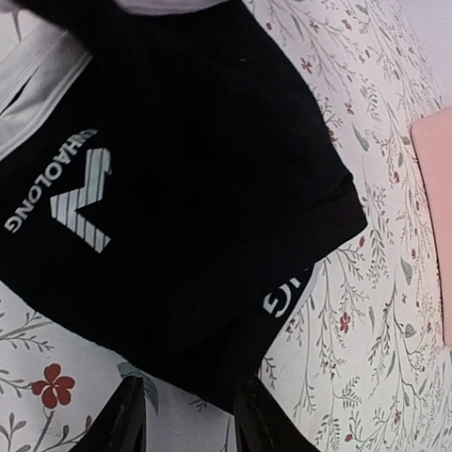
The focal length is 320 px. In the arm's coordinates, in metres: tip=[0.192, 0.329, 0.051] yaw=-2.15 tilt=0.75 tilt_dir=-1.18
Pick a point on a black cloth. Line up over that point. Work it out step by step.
Black cloth: pixel (225, 192)
Going straight down, the gripper lands at: (149, 361)
Offset right in the picture ~ 0.034 m
Offset up in the picture ~ 0.072 m
Picture right, in the arm's axes = (cos(yaw), sin(yaw)) = (cos(-2.15), sin(-2.15)) = (-0.547, -0.837)
Picture up, in the arm's axes = (-sin(yaw), cos(yaw)) = (0.837, -0.547)
Move = offset right * picture right + offset up * picture up = 0.034 * (-0.547, -0.837) + 0.072 * (0.837, -0.547) = (0.042, -0.068) m
Target = tip + move = (0.192, 0.329) + (0.042, -0.068) = (0.234, 0.261) m
Distance to move = sqrt(0.042**2 + (-0.068)**2) = 0.080 m
Lined up before the move (within 0.02 m)? 0.080 >= 0.02, so no
